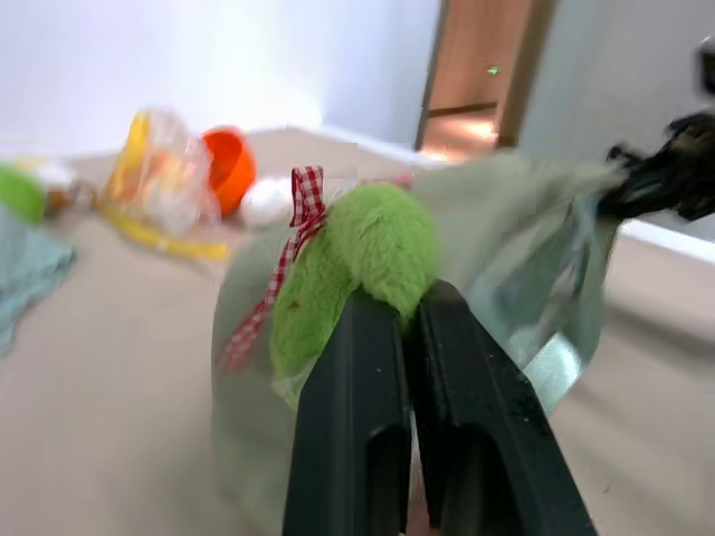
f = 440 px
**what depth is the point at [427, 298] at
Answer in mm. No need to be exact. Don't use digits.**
eighty-one millimetres

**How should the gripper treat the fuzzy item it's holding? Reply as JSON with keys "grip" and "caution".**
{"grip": "gentle but firm, it's soft and squashes easily", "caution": "don't snag or pull the ribbon"}

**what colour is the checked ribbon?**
Red and white

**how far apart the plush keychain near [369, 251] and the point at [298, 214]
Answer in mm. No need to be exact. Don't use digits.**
thirty-eight millimetres

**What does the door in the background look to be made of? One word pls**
Wood

